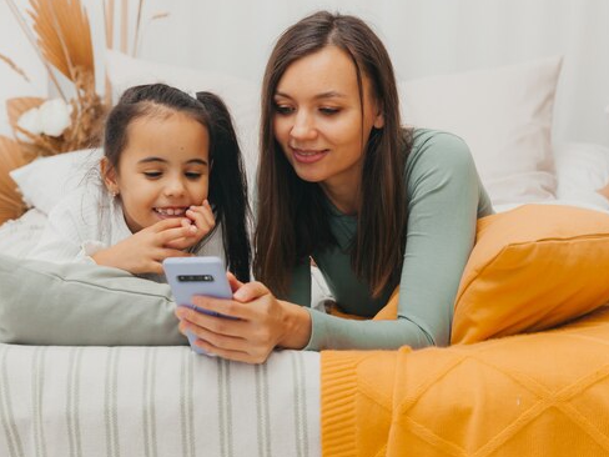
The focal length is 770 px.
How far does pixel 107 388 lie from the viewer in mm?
957

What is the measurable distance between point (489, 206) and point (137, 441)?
850 mm

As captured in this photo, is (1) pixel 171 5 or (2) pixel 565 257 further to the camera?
(1) pixel 171 5

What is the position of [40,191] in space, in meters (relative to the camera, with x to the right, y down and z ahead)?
(-0.75, -0.10, 2.18)

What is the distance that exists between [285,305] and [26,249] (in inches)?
45.7

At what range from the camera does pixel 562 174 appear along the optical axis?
93.2 inches

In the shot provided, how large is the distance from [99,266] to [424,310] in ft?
1.58

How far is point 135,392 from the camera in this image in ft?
3.14

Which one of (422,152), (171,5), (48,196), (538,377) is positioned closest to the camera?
(538,377)

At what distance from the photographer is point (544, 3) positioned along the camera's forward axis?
8.88 ft

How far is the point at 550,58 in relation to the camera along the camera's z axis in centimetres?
241

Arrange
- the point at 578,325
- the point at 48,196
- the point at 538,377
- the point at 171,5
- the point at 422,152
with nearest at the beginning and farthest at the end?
the point at 538,377 → the point at 578,325 → the point at 422,152 → the point at 48,196 → the point at 171,5

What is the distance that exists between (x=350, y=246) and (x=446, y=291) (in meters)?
0.30

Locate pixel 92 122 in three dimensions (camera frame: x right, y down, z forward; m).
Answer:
(-0.67, -0.33, 2.42)

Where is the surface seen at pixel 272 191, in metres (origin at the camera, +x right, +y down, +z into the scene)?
(-0.06, -0.07, 1.40)

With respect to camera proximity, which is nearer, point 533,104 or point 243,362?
point 243,362

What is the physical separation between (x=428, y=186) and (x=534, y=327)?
0.29 meters

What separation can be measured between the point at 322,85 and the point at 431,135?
0.74 ft

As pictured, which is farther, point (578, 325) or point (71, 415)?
point (578, 325)

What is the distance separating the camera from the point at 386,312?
126 centimetres

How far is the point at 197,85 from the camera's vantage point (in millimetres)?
2314

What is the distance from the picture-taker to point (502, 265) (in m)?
1.04

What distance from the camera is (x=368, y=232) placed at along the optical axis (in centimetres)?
135
